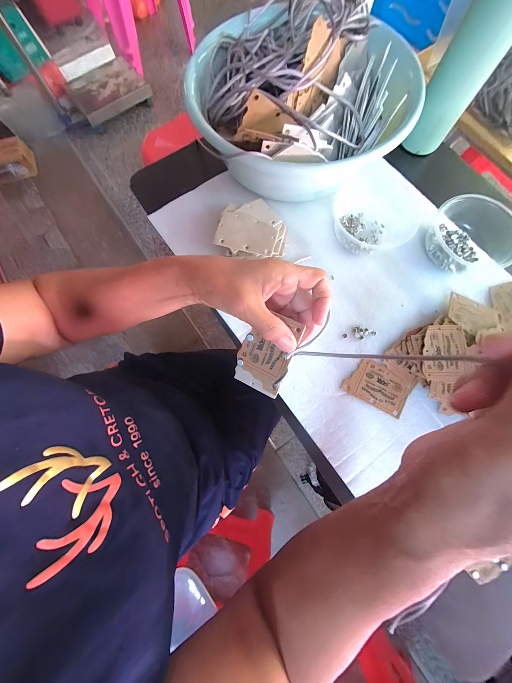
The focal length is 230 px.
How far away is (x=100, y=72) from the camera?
1370mm

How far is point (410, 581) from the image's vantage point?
0.130m

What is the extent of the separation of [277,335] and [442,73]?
0.435 metres

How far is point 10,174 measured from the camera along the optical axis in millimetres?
1317

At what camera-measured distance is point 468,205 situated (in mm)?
314

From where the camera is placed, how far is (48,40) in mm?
1269

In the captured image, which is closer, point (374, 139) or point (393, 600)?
point (393, 600)

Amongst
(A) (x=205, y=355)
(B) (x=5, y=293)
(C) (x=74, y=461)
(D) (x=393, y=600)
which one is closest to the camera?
(D) (x=393, y=600)

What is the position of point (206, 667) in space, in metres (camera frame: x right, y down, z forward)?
(-0.037, 0.245, 0.173)

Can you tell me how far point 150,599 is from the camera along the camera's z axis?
0.169 meters

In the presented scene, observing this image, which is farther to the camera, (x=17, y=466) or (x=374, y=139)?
(x=374, y=139)

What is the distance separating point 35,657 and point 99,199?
1.862m

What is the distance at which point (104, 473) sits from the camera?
0.204 metres

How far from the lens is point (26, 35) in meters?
1.184

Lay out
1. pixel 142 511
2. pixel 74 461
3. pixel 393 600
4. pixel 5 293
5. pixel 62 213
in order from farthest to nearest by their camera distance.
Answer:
1. pixel 62 213
2. pixel 5 293
3. pixel 142 511
4. pixel 74 461
5. pixel 393 600

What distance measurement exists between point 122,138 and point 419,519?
2171mm

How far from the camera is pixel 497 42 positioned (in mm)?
277

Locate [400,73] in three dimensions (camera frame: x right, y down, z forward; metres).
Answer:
(0.176, -0.325, 0.280)

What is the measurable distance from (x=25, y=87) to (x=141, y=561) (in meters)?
2.227

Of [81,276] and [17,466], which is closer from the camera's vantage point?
[17,466]

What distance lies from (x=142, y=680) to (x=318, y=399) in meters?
0.255

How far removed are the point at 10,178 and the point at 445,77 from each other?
2.049 m

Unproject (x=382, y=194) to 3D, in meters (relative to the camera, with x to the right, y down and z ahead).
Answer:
(0.195, -0.227, 0.356)
